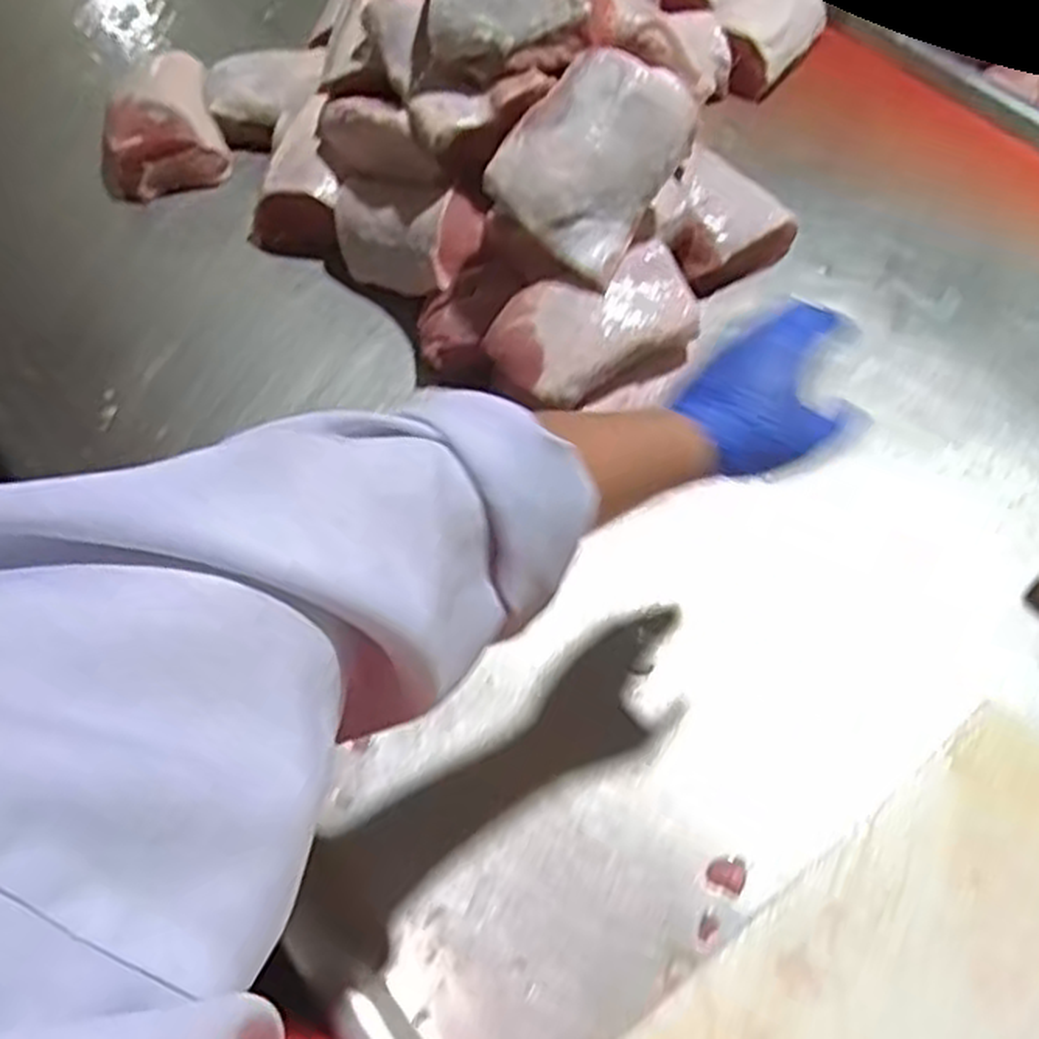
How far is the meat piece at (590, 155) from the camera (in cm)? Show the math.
Opposite edges: (646, 65), (525, 259)
Actual span: about 19.2 cm
Apparent span = sqrt((646 - 525)^2 + (259 - 65)^2) = 229 px
Focal length: about 910 px
Distance from the camera = focal length * actual span / apparent span = 910 * 19.2 / 229 = 76.3 cm
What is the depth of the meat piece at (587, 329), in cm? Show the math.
Opposite edges: (490, 373), (693, 293)
Actual span: about 18.4 cm
Apparent span = sqrt((693 - 490)^2 + (373 - 293)^2) = 218 px
Distance from the camera = focal length * actual span / apparent span = 910 * 18.4 / 218 = 76.8 cm
